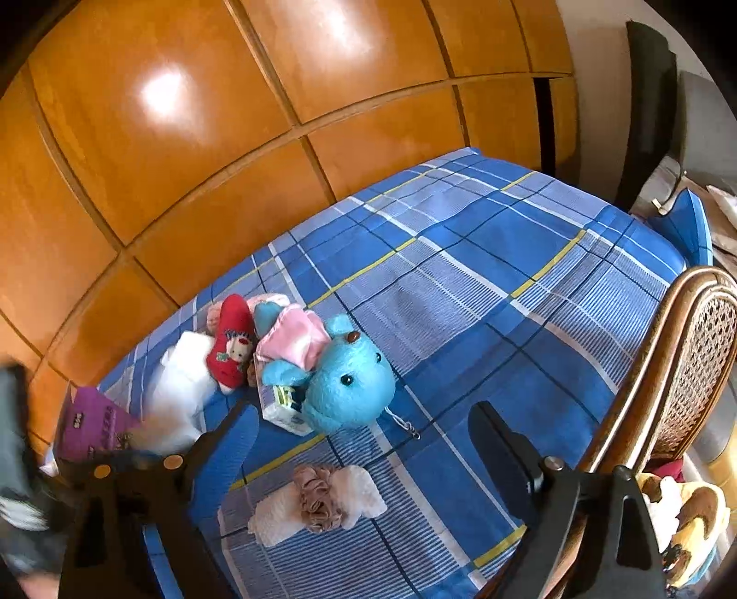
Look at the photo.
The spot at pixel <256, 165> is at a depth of 418 millimeters.
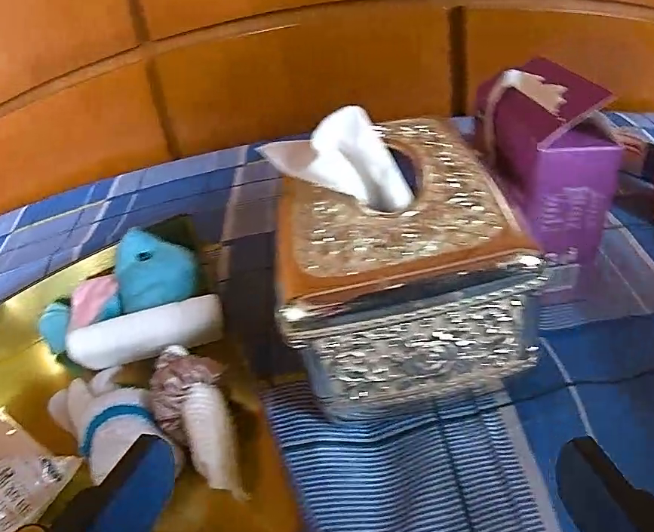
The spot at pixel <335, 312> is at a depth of 189 millimeters.
